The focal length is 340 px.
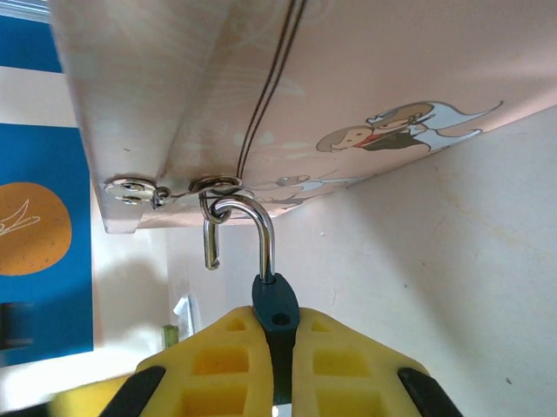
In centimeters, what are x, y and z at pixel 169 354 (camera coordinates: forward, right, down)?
(7.0, -2.2, 3.0)

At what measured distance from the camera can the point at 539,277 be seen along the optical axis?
0.071m

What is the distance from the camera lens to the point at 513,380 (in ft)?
0.250

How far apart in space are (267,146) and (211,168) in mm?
19

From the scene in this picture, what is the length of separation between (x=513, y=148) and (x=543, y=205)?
14 mm

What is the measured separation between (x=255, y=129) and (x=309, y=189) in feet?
0.210

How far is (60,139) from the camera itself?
639 mm

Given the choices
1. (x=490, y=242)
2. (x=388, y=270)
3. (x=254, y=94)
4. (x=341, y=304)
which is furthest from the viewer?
(x=341, y=304)

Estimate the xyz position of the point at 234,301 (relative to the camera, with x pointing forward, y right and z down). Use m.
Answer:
(0.263, -0.033, 0.071)

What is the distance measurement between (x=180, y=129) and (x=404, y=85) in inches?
1.58

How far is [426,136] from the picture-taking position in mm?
80

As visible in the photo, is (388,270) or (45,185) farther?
(45,185)

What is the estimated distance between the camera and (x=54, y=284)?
59.9 cm

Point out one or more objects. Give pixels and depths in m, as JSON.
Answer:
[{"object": "pale metal shackle", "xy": [266, 229], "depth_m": 0.095}, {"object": "pink box", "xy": [348, 78], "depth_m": 0.051}, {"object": "small teal padlock", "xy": [276, 300], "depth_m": 0.092}]

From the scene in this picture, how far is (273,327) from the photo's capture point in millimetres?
82

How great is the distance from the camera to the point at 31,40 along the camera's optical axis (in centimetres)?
64.3

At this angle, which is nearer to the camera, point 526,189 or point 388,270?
point 526,189

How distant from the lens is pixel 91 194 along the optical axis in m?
0.645
